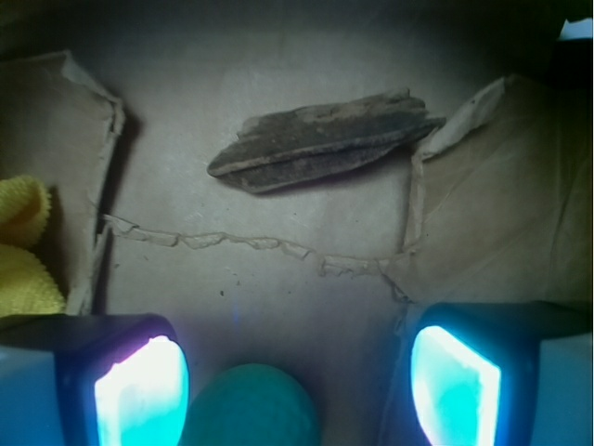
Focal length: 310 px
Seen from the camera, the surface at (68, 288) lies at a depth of 99 millimeters.
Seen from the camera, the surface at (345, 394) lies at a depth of 100 millimeters.
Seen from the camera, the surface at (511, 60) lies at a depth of 90 millimeters.
